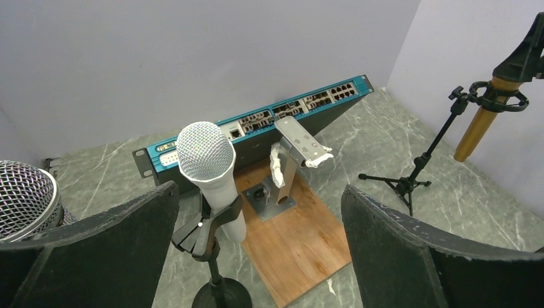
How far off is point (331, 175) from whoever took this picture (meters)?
Around 0.760 m.
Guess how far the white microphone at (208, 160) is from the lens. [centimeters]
Around 22.4 cm.
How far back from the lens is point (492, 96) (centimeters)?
Around 50.8 cm.
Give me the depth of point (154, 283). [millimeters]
Around 119 mm.
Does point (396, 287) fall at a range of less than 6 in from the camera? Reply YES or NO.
YES.
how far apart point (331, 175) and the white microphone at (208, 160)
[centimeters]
Around 58.0 cm.
